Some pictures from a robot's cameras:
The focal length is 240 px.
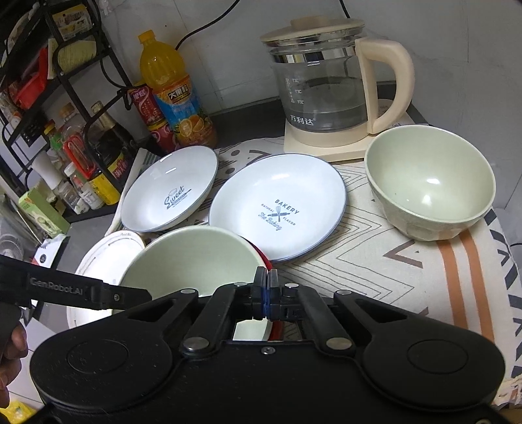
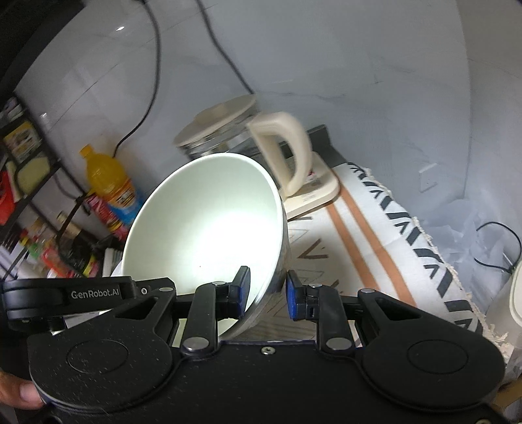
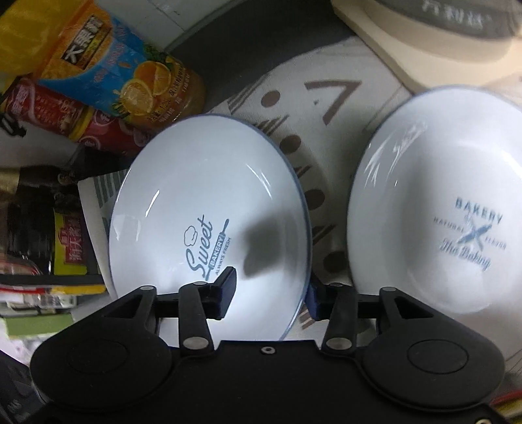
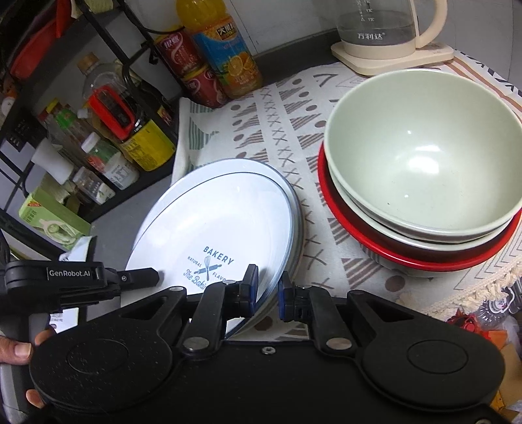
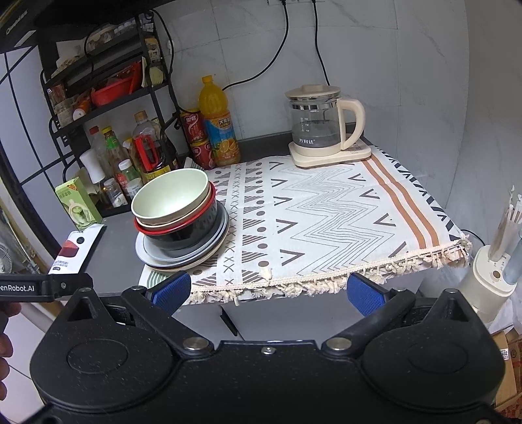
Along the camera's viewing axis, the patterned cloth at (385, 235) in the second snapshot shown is 313 millimeters out.
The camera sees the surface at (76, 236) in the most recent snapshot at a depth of 529 millimeters.
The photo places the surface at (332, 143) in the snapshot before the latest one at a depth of 160 millimeters.
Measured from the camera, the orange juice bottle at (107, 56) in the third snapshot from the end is 120 millimeters away.
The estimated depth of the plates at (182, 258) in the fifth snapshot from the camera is 396 millimeters.
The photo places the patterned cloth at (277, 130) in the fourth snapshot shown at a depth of 343 millimeters.
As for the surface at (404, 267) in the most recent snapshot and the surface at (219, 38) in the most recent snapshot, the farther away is the surface at (219, 38) in the most recent snapshot.
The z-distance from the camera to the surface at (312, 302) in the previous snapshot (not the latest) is 83 millimeters.
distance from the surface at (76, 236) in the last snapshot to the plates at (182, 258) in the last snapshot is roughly 423 millimeters
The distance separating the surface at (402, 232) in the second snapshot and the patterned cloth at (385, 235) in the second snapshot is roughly 25 millimeters.
